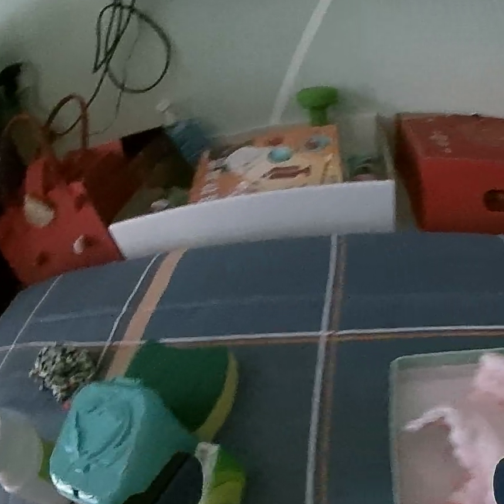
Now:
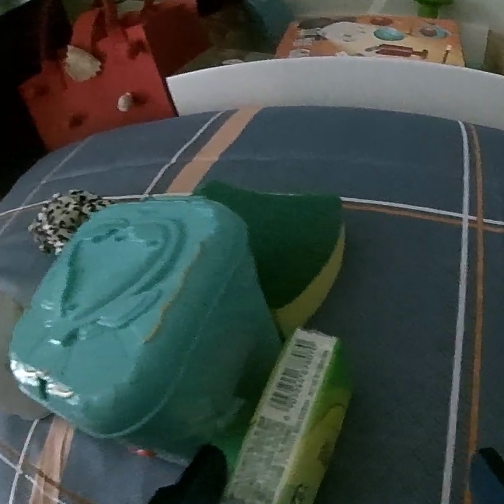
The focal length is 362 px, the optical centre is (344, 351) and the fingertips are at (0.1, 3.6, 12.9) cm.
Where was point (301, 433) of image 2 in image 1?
[204, 497]
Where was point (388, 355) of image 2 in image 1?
[268, 446]
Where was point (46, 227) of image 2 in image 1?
[42, 374]
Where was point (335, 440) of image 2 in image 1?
[238, 500]
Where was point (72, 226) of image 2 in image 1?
[61, 373]
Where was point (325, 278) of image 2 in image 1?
[223, 405]
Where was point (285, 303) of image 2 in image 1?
[199, 426]
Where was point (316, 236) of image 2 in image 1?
[212, 383]
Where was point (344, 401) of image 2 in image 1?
[238, 477]
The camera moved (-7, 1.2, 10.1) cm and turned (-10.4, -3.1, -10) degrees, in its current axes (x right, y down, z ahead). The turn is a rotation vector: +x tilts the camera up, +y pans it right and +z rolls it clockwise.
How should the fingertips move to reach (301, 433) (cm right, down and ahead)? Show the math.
In image 1: (204, 497)
Lens distortion: too large to triangulate
Estimated depth ≈ 10.9 cm
Right of the camera = (x - centre x) * depth / focal length = (301 - 344) * 10.9 / 362 = -1.3 cm
Down from the camera = (y - centre y) * depth / focal length = (433 - 351) * 10.9 / 362 = 2.5 cm
From the fingertips = (right, down, depth) - fingertips = (-1.3, 2.5, 10.9) - (0.1, 3.6, 12.9) = (-1.4, -1.1, -2.0) cm
Is that point where the fingertips would close? maybe
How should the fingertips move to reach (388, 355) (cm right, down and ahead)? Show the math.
In image 1: (268, 446)
Lens distortion: small
Corrected for the turn = (268, 446) rotated by (10.4, 3.1, 10) degrees = (281, 366)
Shift in x = 281 - 388 = -107 px
Pixels from centre = 281 - 344 = -63 px
Depth = (focal length * move right - pixels from centre * move ahead) / shift = (362 * (-7) - (-63) * 10.1) / (-107) = (-2534 - (-636.3)) / (-107) = -1897.7 / (-107) = 17.7 cm
Right of the camera = (x - centre x) * depth / focal length = (388 - 344) * 17.7 / 362 = 2.2 cm
Down from the camera = (y - centre y) * depth / focal length = (355 - 351) * 17.7 / 362 = 0.2 cm
From the fingertips = (right, down, depth) - fingertips = (2.2, 0.2, 17.7) - (0.1, 3.6, 12.9) = (2.1, -3.4, 4.8) cm
Is that point where the fingertips would close? no
